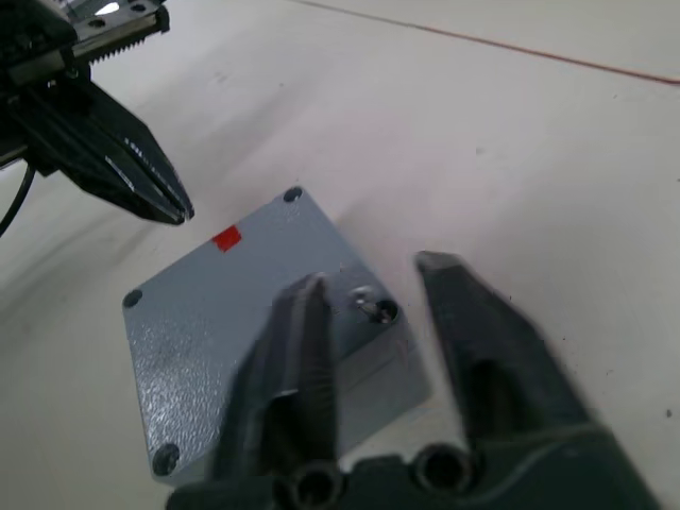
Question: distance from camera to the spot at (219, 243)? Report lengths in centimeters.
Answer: About 14 centimeters

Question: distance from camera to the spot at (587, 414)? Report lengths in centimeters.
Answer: About 6 centimeters

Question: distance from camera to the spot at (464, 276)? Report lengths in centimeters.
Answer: About 9 centimeters

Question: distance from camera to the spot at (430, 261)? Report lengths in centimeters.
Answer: About 11 centimeters

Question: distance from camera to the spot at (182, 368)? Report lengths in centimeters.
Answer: About 12 centimeters

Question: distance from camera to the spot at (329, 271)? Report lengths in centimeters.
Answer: About 11 centimeters

